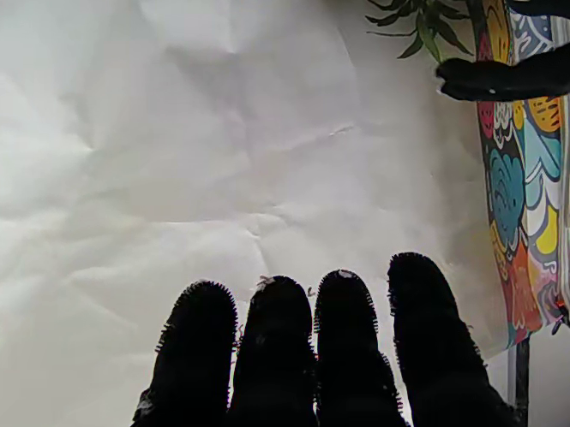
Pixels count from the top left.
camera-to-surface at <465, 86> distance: 350 mm
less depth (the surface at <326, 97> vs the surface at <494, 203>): The surface at <326, 97>
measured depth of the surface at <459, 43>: 1086 mm
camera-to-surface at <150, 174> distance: 869 mm
